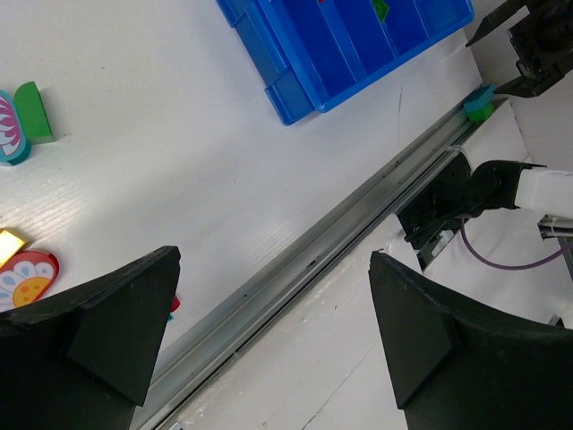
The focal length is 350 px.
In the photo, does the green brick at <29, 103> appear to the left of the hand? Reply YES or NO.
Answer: YES
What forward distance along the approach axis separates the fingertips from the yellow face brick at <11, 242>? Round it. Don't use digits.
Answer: three inches
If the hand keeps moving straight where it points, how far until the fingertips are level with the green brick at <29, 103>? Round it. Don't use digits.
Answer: seven inches
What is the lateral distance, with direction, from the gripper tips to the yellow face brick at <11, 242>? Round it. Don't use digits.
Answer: left: nine inches
